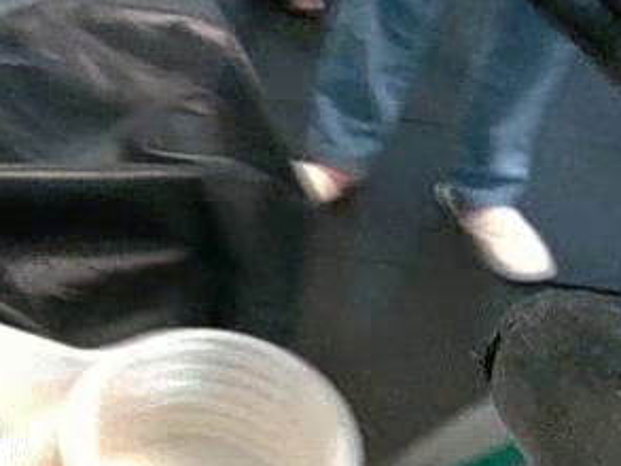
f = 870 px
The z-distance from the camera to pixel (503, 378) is 11 centimetres.
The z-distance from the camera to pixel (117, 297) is 22 centimetres.
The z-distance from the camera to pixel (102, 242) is 22 centimetres.
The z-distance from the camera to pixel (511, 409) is 11 centimetres.
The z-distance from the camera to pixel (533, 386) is 10 centimetres.
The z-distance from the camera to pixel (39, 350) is 18 centimetres.
